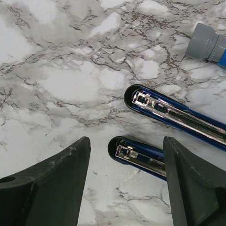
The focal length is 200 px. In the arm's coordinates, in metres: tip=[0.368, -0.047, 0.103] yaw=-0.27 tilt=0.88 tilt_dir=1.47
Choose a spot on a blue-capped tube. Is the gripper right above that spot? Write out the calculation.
Blue-capped tube: pixel (223, 49)
Going straight down, the gripper lands at: (145, 131)
Offset right in the picture ≈ 0.079 m
Offset up in the picture ≈ 0.080 m
Picture right, in the arm's axes = (cos(yaw), sin(yaw)) = (cos(-0.27), sin(-0.27)) = (0.964, -0.267)
Picture up, in the arm's axes = (-sin(yaw), cos(yaw)) = (0.267, 0.964)
Move = offset right × picture right + offset up × picture up = 0.079 × (0.964, -0.267) + 0.080 × (0.267, 0.964) = (0.098, 0.056) m
Goal = tip + move = (0.368, -0.047) + (0.098, 0.056) = (0.466, 0.009) m
Distance to move = √(0.098² + 0.056²) = 0.113 m
Lined up (within 0.02 m)? 0.113 ≥ 0.02, so no
